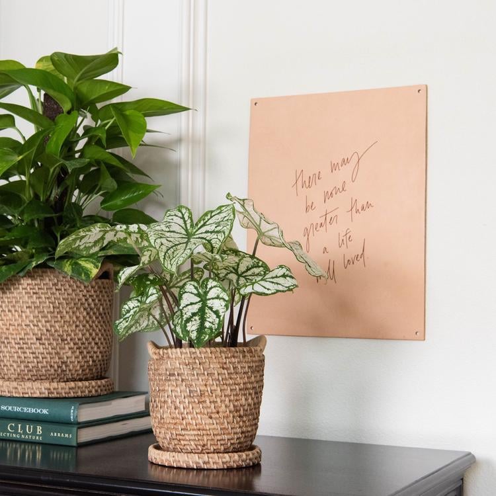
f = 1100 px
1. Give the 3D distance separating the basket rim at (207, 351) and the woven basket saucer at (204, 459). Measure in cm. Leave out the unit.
16
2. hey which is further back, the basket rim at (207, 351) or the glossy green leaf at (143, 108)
glossy green leaf
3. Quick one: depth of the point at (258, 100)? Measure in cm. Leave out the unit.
214
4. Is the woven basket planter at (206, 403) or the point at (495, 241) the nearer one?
woven basket planter at (206, 403)
